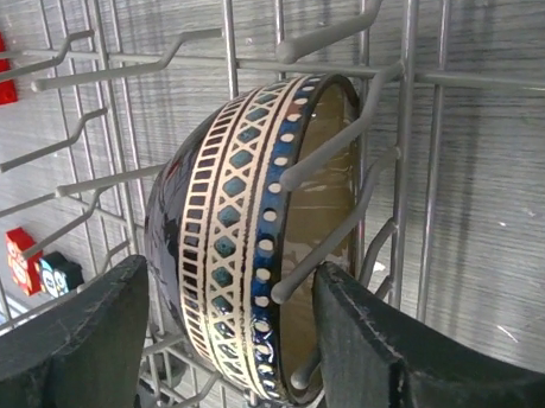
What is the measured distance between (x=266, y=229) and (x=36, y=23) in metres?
0.361

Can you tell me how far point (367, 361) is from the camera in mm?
88

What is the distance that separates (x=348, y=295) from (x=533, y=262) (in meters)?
0.130

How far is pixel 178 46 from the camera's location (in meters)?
0.293

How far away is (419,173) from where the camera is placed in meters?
0.227

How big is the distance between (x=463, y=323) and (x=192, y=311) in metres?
0.150

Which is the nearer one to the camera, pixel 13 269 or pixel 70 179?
pixel 70 179

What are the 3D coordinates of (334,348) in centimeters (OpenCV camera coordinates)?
(1.4, 3.2, 11.6)

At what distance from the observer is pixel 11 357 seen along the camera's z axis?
73 millimetres

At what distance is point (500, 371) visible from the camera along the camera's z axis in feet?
0.240

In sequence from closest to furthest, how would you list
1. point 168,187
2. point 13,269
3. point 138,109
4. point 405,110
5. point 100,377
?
point 100,377, point 168,187, point 405,110, point 138,109, point 13,269

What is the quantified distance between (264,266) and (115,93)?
274 millimetres

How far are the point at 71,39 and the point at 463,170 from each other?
28.8cm

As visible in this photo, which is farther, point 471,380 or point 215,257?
point 215,257

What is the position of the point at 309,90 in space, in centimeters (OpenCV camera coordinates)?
(1.0, -3.0, 13.7)

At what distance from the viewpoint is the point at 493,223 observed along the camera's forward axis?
21.4 cm

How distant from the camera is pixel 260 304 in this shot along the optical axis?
126mm

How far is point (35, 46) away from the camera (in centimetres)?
40.6

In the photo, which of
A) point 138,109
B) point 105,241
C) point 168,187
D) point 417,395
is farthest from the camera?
point 105,241

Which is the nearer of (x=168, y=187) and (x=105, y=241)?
(x=168, y=187)

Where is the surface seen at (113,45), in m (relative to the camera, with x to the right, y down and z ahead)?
(-0.107, -0.106, 0.338)

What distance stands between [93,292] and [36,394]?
0.150 feet

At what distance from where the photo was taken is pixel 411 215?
238mm
